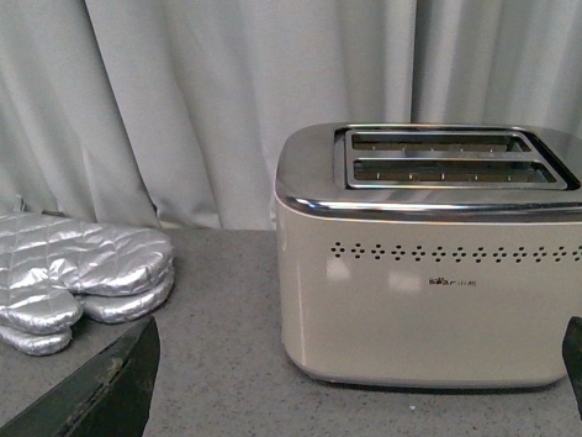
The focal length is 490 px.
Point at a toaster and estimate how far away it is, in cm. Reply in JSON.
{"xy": [443, 249], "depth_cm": 32.1}
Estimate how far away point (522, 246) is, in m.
0.319
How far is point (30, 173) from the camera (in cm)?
61.4
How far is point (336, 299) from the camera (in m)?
0.352
